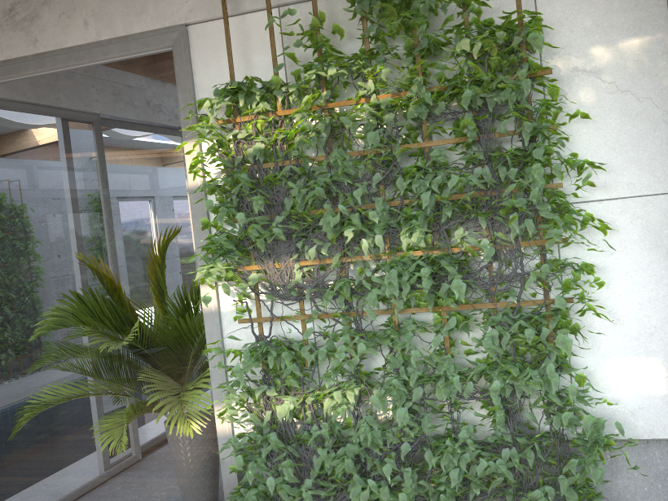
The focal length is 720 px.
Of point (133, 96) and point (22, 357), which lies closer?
point (133, 96)

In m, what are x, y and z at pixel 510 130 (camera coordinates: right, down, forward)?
(0.66, -0.45, 2.70)

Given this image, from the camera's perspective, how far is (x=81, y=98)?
11.5 ft

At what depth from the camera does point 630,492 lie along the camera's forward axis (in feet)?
9.41

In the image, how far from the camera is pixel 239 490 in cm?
318

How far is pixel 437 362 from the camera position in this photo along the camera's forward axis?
278 cm

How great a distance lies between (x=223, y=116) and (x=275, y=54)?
16.1 inches

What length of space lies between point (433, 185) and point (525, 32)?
652 millimetres

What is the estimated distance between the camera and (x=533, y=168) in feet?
8.47

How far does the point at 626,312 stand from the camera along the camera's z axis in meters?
2.75

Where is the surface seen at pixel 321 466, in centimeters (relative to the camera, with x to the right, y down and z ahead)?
(-5, 93, 313)

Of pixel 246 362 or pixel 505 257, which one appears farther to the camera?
pixel 246 362

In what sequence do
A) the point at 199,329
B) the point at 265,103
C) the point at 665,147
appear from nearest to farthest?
the point at 665,147
the point at 265,103
the point at 199,329

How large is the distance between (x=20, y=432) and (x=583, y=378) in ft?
9.18

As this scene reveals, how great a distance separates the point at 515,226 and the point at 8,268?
8.35 ft

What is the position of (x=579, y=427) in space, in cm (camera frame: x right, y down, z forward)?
(97, 70, 284)

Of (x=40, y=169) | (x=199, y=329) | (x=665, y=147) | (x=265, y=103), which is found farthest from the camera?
(x=40, y=169)

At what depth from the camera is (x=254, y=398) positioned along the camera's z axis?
10.1 ft

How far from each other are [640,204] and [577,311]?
18.6 inches

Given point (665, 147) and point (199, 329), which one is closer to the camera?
point (665, 147)

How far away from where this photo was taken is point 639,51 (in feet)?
8.73

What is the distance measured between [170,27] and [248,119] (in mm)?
629

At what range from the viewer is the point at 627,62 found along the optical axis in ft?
8.79
